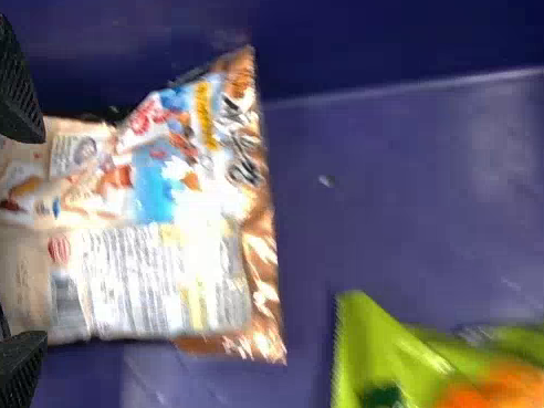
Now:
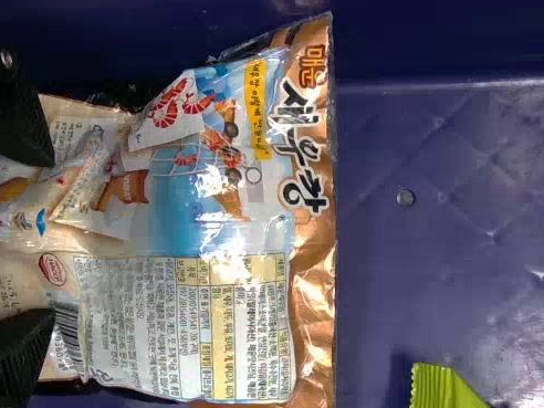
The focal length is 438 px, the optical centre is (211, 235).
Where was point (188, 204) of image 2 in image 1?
[162, 185]
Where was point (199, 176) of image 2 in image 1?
[168, 165]
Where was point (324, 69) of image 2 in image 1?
[250, 84]
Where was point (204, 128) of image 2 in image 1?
[169, 132]
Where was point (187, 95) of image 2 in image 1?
[155, 110]
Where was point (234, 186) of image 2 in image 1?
[194, 170]
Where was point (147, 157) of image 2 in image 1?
[130, 156]
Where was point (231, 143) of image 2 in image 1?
[189, 141]
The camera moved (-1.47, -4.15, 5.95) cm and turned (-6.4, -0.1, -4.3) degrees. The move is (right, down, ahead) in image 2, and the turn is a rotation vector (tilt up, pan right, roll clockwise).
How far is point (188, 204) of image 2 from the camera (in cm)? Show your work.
Same point in image 1: (162, 185)
Lens distortion: small
Without the rotation = (162, 185) rotated by (6.4, 0.1, 4.3) degrees = (168, 131)
Parallax in y = 131 - 204 = -73 px
Pixels from centre = 131 - 235 = -104 px
Depth = (focal length * move down - pixels from centre * move ahead) / parallax = (438 * (-4.15) - (-104) * 5.95) / (-73) = (-1817.7 - (-618.8)) / (-73) = -1198.9 / (-73) = 16.4 cm
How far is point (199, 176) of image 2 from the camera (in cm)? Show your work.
Same point in image 1: (168, 165)
Lens distortion: small
Without the rotation = (168, 165) rotated by (6.4, 0.1, 4.3) degrees = (175, 111)
Parallax in y = 111 - 176 = -65 px
Pixels from centre = 111 - 235 = -124 px
Depth = (focal length * move down - pixels from centre * move ahead) / parallax = (438 * (-4.15) - (-124) * 5.95) / (-65) = (-1817.7 - (-737.8)) / (-65) = -1079.9 / (-65) = 16.6 cm
